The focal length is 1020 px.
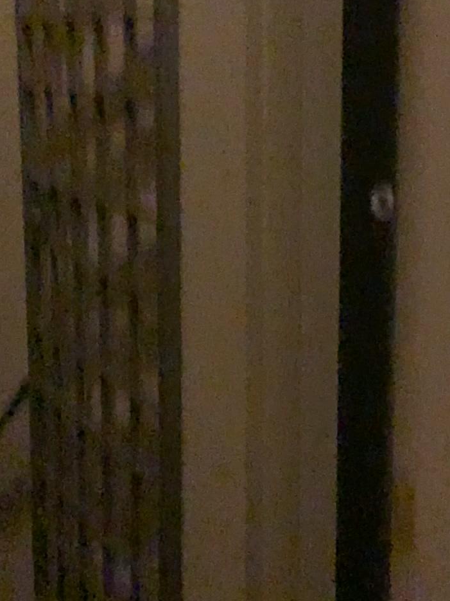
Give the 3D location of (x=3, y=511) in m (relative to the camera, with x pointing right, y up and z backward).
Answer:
(-0.80, -0.76, -3.81)

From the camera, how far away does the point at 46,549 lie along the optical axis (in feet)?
9.68

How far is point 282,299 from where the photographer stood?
158cm

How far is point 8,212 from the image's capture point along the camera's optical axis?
4029 mm

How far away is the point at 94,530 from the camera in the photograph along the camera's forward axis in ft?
8.04

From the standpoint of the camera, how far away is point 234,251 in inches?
64.3

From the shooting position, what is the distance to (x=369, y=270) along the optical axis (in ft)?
4.98

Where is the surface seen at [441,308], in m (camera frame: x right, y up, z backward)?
(0.39, -0.02, -1.83)

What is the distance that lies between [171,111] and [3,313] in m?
2.63

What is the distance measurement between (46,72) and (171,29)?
0.89m

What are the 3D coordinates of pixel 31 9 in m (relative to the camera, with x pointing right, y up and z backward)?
(-0.47, 0.71, -2.50)

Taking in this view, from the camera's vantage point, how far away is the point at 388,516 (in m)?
1.66

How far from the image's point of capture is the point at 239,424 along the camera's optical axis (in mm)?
1709

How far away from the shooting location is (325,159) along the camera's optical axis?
1.48 m
